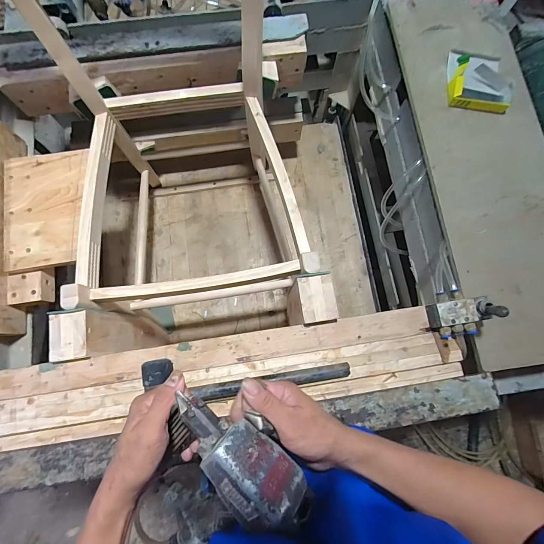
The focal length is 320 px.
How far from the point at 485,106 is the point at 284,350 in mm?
635

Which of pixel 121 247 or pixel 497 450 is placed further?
pixel 497 450

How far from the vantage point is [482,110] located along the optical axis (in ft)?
2.146

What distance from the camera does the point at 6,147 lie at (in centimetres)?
67.5

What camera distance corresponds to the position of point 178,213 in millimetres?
1062

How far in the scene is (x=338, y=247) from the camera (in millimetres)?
1041

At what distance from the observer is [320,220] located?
3.451 ft

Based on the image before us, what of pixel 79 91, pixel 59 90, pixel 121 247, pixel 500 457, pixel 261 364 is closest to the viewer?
pixel 261 364

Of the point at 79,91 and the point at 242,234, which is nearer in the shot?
the point at 79,91

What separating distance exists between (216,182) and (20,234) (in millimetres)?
593

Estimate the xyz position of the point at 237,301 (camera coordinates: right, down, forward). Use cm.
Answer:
(-10.9, 9.3, 100.3)

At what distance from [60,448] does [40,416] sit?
0.062 metres

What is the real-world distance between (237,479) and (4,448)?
0.481 meters

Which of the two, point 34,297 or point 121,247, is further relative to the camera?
point 121,247

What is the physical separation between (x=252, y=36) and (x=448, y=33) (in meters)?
0.466

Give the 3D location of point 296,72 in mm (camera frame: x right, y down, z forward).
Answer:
(55, -455, 725)

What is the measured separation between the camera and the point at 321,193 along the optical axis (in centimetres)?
106.7

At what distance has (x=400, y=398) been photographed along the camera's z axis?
0.541 metres

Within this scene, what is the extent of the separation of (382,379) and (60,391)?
54.5cm

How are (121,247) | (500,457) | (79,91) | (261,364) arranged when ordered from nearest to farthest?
1. (261,364)
2. (79,91)
3. (121,247)
4. (500,457)

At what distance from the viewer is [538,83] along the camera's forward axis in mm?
829

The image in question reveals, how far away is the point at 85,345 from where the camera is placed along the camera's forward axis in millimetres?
531

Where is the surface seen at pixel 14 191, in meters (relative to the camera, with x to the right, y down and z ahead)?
(-0.519, -0.161, 0.641)
